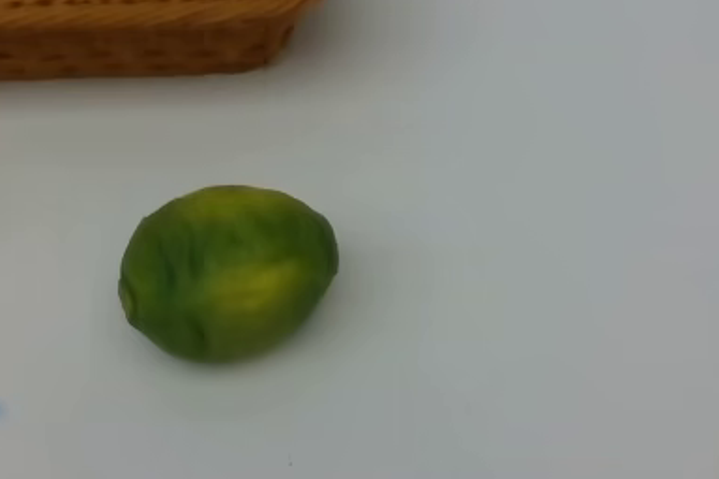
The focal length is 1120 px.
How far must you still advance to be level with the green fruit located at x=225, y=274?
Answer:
0.254m
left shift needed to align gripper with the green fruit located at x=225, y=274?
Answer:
yes
